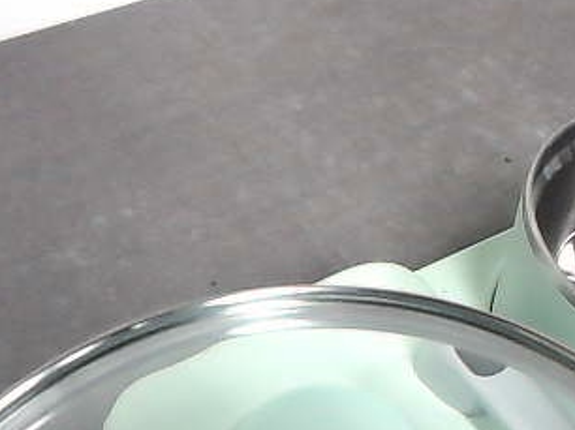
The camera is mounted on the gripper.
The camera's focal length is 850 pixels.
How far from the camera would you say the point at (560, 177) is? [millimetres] 388 millimeters
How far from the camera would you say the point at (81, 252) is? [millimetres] 527 millimeters
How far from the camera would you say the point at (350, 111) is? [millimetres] 616 millimeters
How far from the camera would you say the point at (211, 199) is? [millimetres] 557 millimeters
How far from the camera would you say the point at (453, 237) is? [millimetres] 536 millimeters
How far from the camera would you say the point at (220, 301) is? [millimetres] 185 millimeters
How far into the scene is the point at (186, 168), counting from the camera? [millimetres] 578 millimeters
